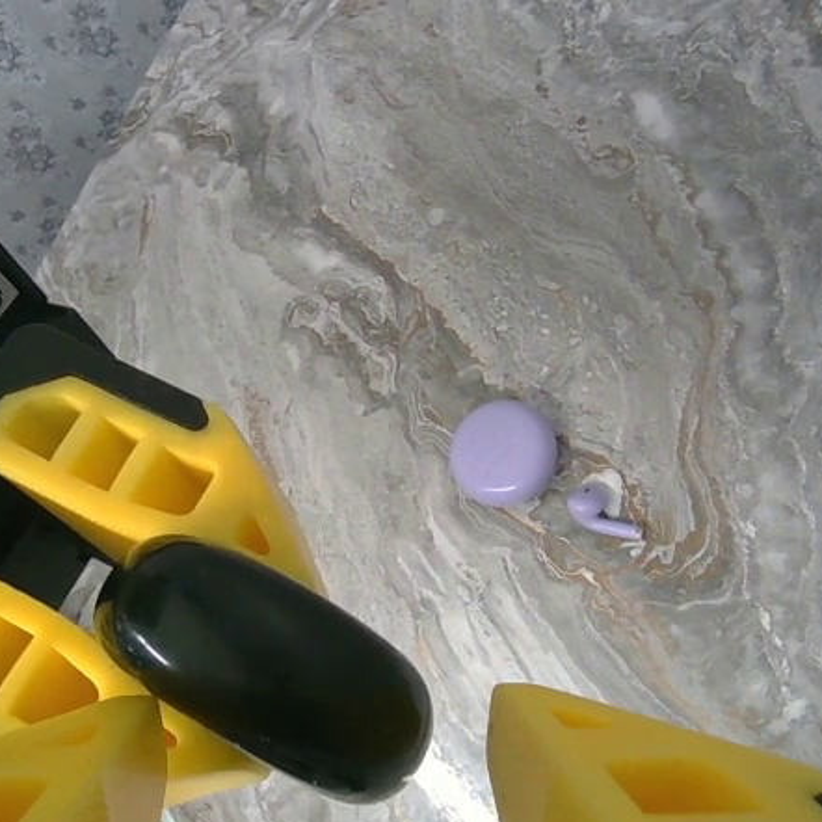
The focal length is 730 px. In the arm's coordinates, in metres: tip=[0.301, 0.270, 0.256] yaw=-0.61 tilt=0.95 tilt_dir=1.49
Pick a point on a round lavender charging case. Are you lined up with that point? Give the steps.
Round lavender charging case: pixel (503, 454)
Spot straight below the gripper: (324, 722)
Error right in the picture ~ -0.054 m, ignoring height (the point only appears right of the landing spot because of the viewpoint)
Error up in the picture ~ 0.106 m
Picture right, in the arm's axes = (cos(yaw), sin(yaw)) = (cos(-0.61), sin(-0.61)) = (0.820, -0.573)
Picture up, in the arm's axes = (-sin(yaw), cos(yaw)) = (0.573, 0.820)
Move = error right * picture right + error up * picture up = -0.054 * (0.820, -0.573) + 0.106 * (0.573, 0.820) = (0.016, 0.118) m
New position = tip + move = (0.301, 0.270) + (0.016, 0.118) = (0.317, 0.388) m
Length of the move = sqrt(0.016**2 + 0.118**2) = 0.119 m
Lined up (within 0.02 m)? 0.119 >= 0.02, so no
